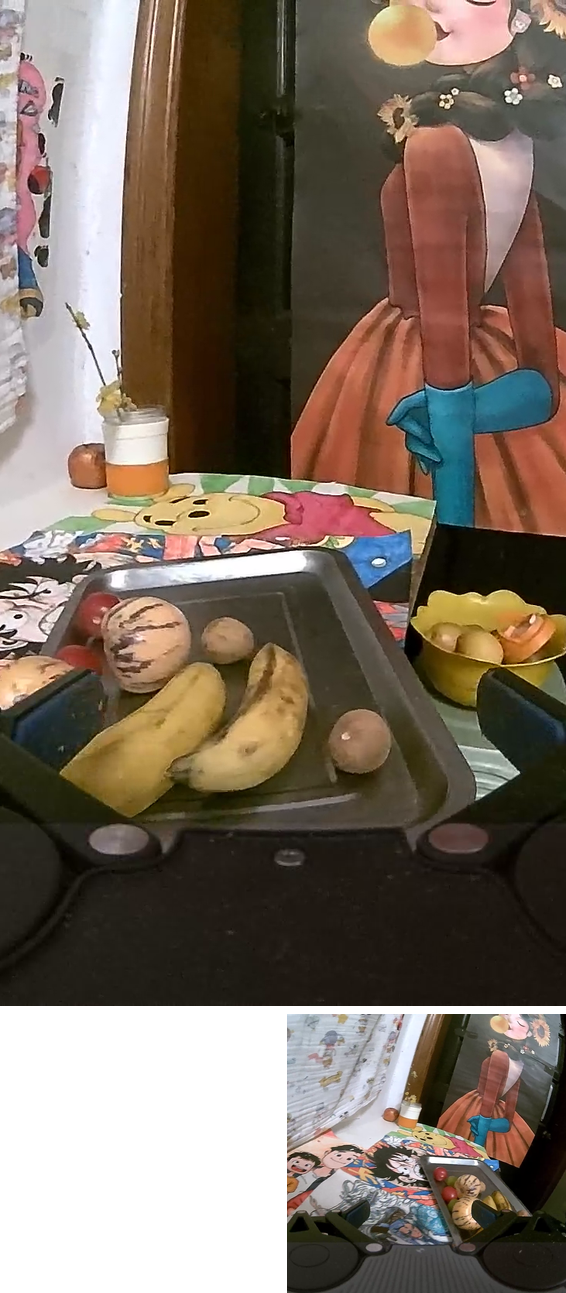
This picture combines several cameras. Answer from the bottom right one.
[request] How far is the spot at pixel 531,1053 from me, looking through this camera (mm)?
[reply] 654 millimeters
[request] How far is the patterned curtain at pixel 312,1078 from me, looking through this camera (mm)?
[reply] 223 millimeters
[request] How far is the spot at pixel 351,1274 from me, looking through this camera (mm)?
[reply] 37 millimeters
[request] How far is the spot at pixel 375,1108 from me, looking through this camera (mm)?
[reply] 602 millimeters
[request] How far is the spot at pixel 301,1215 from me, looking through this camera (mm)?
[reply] 67 millimeters
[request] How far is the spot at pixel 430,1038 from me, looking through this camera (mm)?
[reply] 571 millimeters
